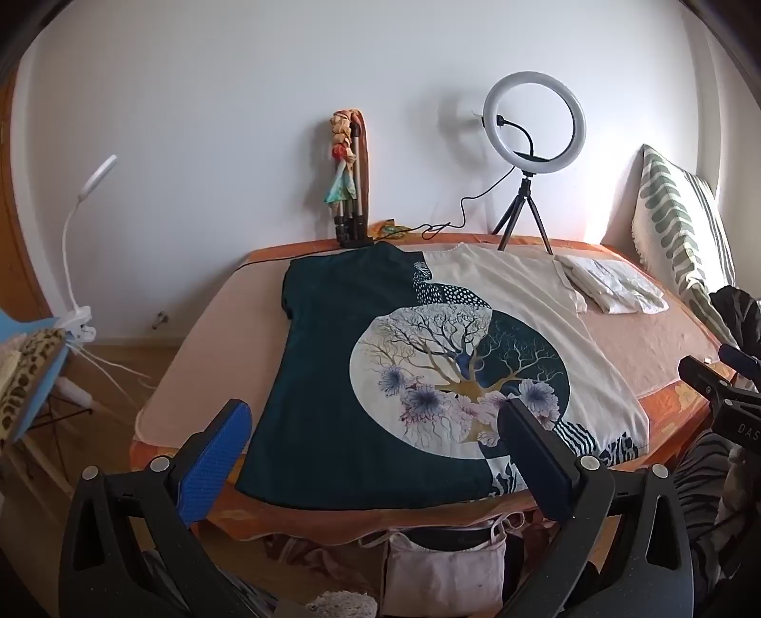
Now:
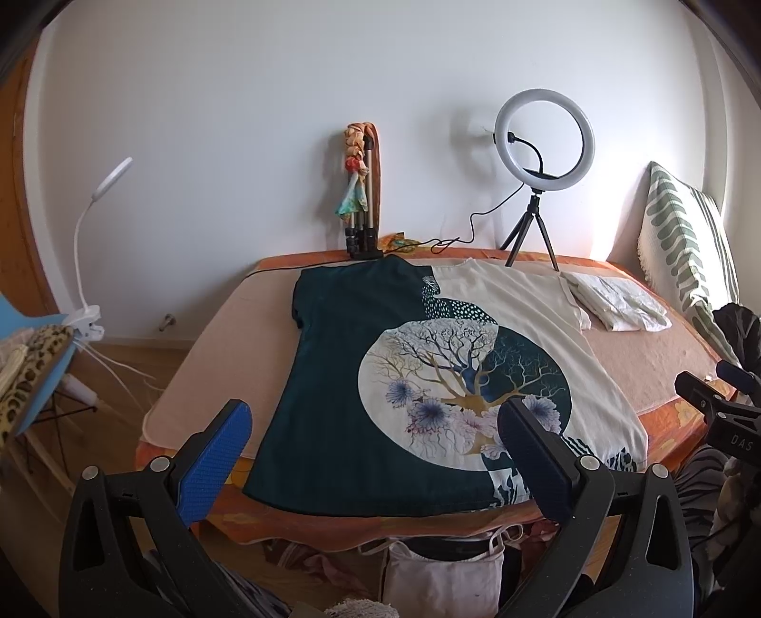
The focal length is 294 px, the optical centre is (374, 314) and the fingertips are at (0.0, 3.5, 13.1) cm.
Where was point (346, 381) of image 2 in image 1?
[339, 372]
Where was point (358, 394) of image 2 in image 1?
[350, 384]
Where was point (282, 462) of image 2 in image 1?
[275, 456]
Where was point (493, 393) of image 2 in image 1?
[489, 379]
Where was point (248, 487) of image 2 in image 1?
[240, 482]
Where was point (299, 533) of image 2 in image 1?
[297, 528]
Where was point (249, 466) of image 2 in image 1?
[242, 462]
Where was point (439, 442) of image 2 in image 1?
[434, 430]
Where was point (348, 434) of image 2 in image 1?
[341, 425]
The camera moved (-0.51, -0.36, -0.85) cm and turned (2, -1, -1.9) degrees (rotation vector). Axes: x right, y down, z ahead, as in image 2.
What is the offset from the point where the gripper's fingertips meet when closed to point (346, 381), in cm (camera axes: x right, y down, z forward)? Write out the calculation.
Same point in image 1: (339, 372)
Lens distortion: small
With the camera's turn undone = (339, 372) rotated by (-2, 1, 1.9) degrees = (342, 381)
Parallax in x = 342 - 346 = -4 px, too small to triangulate
Depth by eye ≈ 36.1 cm
Right of the camera ≈ -3.5 cm
Down from the camera ≈ 8.4 cm
Offset = (right, down, depth) - fingertips = (-3.5, 8.4, 36.1) - (0.0, 3.5, 13.1) = (-3.5, 4.9, 23.0) cm
Would closing now pinch that exact spot? no
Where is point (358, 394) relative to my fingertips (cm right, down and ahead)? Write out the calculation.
Same point in image 1: (350, 384)
Lens distortion: small
With the camera's turn undone = (350, 384) rotated by (-2, 1, 1.9) degrees = (352, 394)
Parallax in x = 352 - 358 = -6 px, too small to triangulate
Depth by eye ≈ 34.2 cm
Right of the camera ≈ -1.9 cm
Down from the camera ≈ 9.5 cm
Offset = (right, down, depth) - fingertips = (-1.9, 9.5, 34.2) - (0.0, 3.5, 13.1) = (-1.9, 6.0, 21.1) cm
Would closing now pinch that exact spot? no
